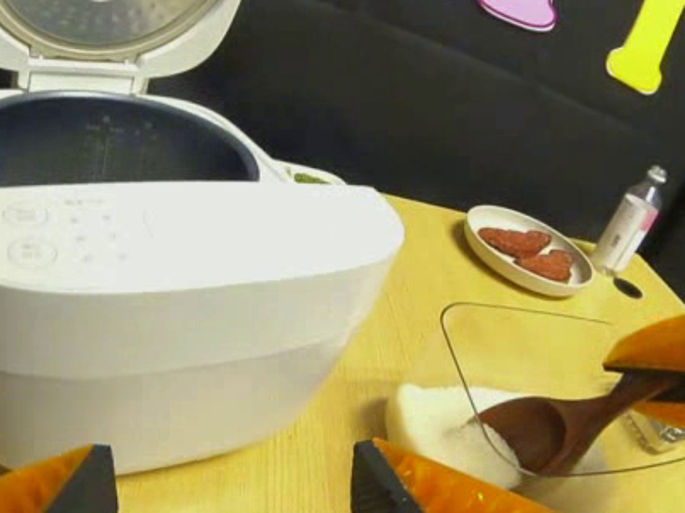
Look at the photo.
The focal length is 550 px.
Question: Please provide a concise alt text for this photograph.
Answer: An open white appliance stands on a wooden table near a brown spoon in a clear container and a plate of reddish-brown food.

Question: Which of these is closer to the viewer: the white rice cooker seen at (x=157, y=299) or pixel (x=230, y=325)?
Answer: The white rice cooker seen at (x=157, y=299).

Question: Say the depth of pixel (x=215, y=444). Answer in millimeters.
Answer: 281 mm.

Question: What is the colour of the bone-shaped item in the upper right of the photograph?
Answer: Yellow.

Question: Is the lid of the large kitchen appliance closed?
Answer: No, it is open.

